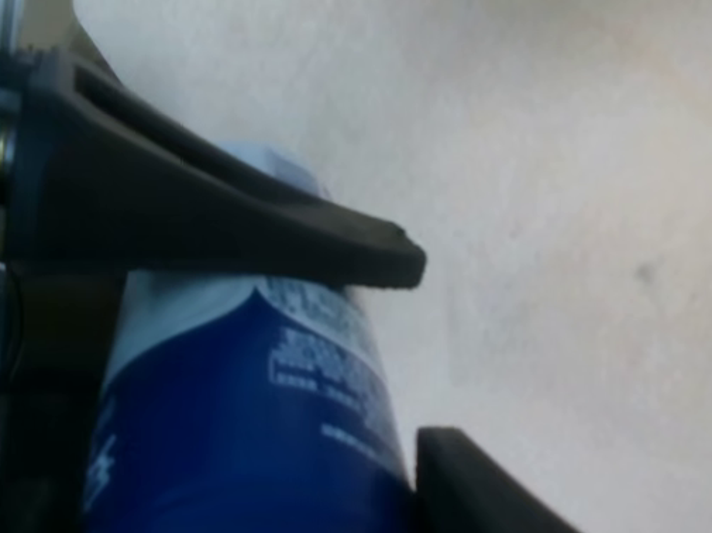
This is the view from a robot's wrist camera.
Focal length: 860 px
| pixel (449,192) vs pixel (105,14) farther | Pixel (105,14). |
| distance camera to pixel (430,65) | 48.9 centimeters. |
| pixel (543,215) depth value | 43.3 centimeters. |
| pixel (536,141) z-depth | 44.1 centimeters. |
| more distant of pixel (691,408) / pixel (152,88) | Pixel (152,88). |
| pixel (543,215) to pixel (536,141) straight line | 3.8 centimeters. |
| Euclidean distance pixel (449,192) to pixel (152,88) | 28.6 centimeters. |
